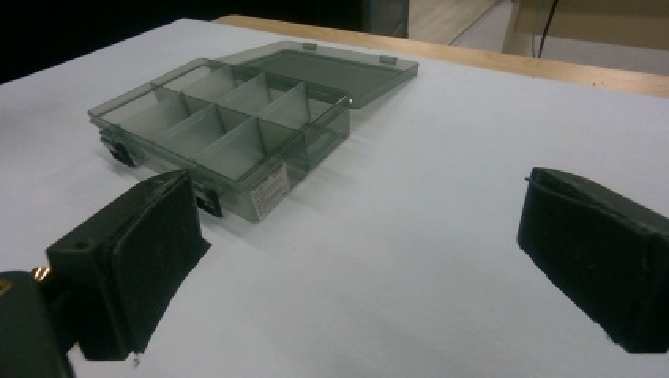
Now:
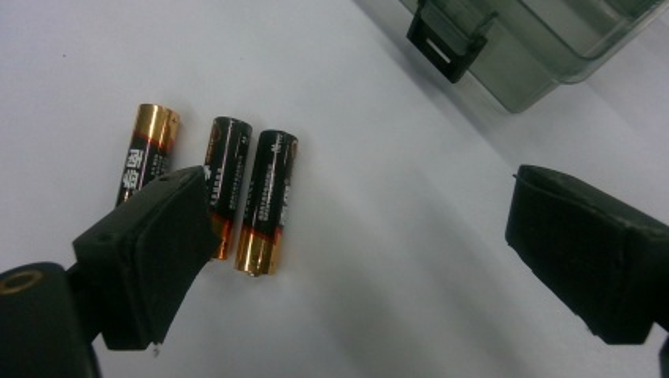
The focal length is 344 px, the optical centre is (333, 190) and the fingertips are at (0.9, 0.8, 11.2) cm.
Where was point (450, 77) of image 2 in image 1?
[215, 215]
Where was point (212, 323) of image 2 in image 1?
out of view
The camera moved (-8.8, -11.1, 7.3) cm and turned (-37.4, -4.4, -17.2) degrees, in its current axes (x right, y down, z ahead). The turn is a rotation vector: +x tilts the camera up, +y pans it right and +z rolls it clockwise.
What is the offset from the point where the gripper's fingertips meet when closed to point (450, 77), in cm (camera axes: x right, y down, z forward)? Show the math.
In image 1: (215, 215)
Lens distortion: small
Without the rotation = (215, 215) rotated by (37.4, 4.4, 17.2) degrees = (258, -73)
Shift in x = 258 - 450 = -192 px
Pixels from centre = 258 - 333 = -75 px
Depth = (focal length × move right - pixels from centre × move ahead) / shift = (344 × (-8.8) - (-75) × 7.3) / (-192) = (-3027.2 - (-547.5)) / (-192) = -2479.7 / (-192) = 12.9 cm
Right of the camera = (x - centre x) × depth / focal length = (450 - 333) × 12.9 / 344 = 4.4 cm
Down from the camera = (y - centre y) × depth / focal length = (77 - 190) × 12.9 / 344 = -4.2 cm
Offset = (right, down, depth) - fingertips = (4.4, -4.2, 12.9) - (0.9, 0.8, 11.2) = (3.5, -5.0, 1.7) cm
Is that point where the fingertips would close? no
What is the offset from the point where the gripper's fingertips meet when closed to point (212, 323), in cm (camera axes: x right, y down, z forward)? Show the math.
In image 1: out of view, so can't triangulate
Depth ≈ 12.0 cm
Right of the camera = (x - centre x) × depth / focal length = (212 - 333) × 12.0 / 344 = -4.2 cm
Down from the camera = (y - centre y) × depth / focal length = (323 - 190) × 12.0 / 344 = 4.6 cm
Offset = (right, down, depth) - fingertips = (-4.2, 4.6, 12.0) - (0.9, 0.8, 11.2) = (-5.1, 3.8, 0.8) cm
Is that point where the fingertips would close? no
